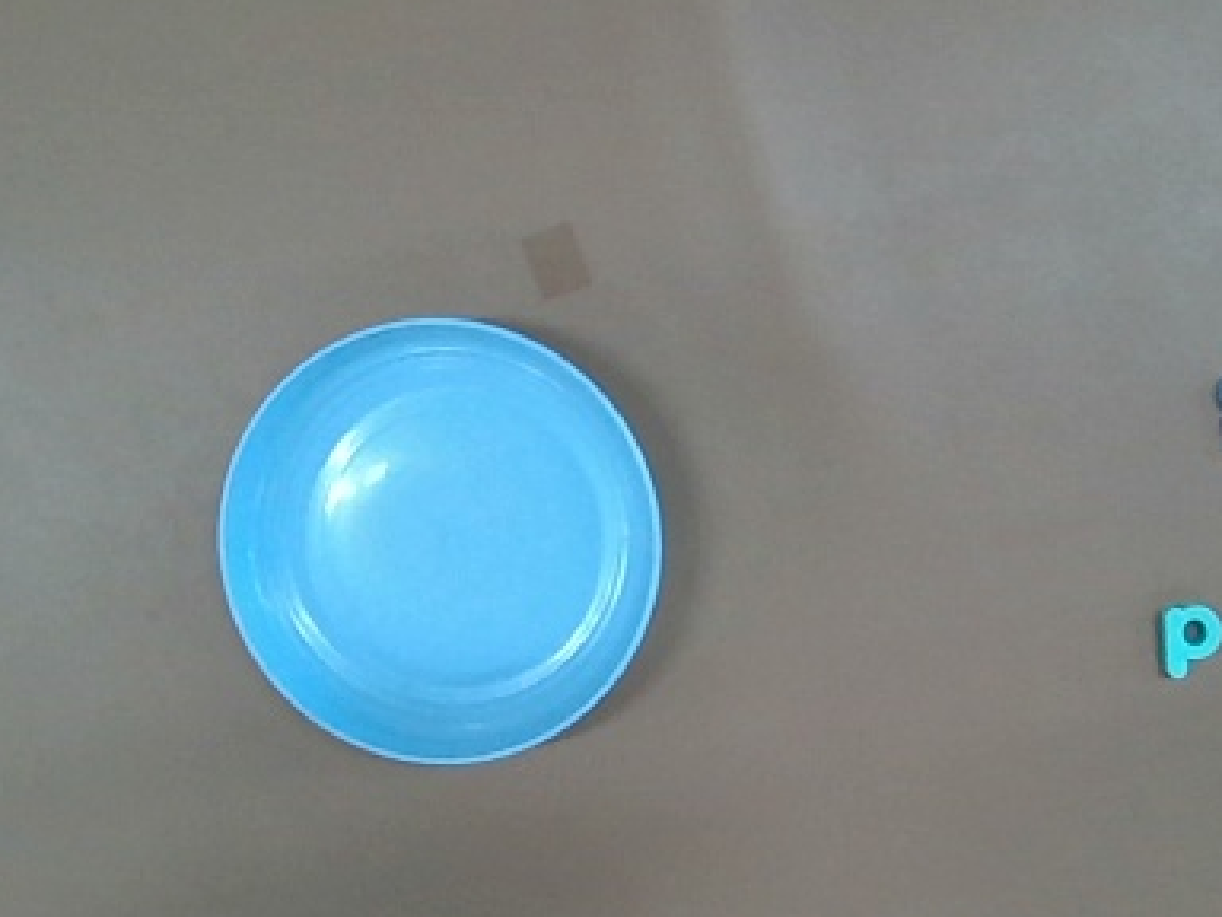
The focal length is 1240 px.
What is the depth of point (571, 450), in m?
0.556
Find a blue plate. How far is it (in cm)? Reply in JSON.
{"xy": [437, 495], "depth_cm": 56.2}
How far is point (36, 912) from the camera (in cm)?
59.8
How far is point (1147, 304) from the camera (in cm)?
54.0
